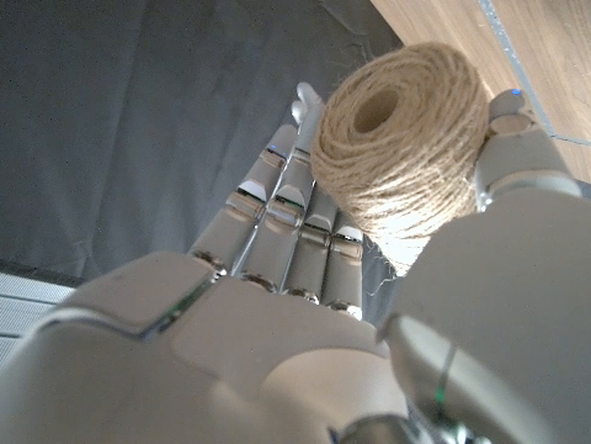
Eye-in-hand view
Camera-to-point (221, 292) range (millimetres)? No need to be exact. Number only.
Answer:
74
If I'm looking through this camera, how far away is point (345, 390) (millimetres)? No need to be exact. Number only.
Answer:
59
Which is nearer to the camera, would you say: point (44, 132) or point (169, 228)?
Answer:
point (44, 132)
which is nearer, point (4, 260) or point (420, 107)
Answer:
point (420, 107)
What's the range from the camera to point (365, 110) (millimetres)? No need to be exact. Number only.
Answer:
102
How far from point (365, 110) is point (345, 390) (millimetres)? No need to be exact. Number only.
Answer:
86
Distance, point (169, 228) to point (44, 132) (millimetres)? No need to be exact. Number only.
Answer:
268
